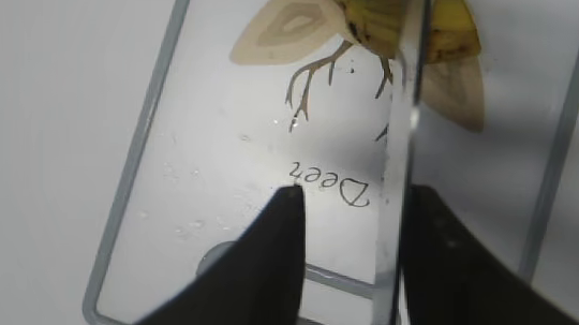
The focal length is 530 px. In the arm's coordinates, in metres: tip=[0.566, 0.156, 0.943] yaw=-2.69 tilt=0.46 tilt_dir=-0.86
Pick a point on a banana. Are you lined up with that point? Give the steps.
Banana: pixel (362, 11)
Where the gripper would land: (386, 175)
Offset right in the image ~ -0.011 m
Offset up in the image ~ 0.081 m
Image right, in the arm's axes = (cos(yaw), sin(yaw)) = (cos(-2.69), sin(-2.69)) = (-0.900, -0.436)
Image up, in the arm's axes = (-sin(yaw), cos(yaw)) = (0.436, -0.900)
Move = offset right * image right + offset up * image up = -0.011 * (-0.900, -0.436) + 0.081 * (0.436, -0.900) = (0.045, -0.068) m
Target = tip + move = (0.566, 0.156) + (0.045, -0.068) = (0.611, 0.088) m
Length of the move = sqrt(0.045**2 + (-0.068)**2) = 0.082 m
Lined up (within 0.02 m)? 0.082 >= 0.02, so no
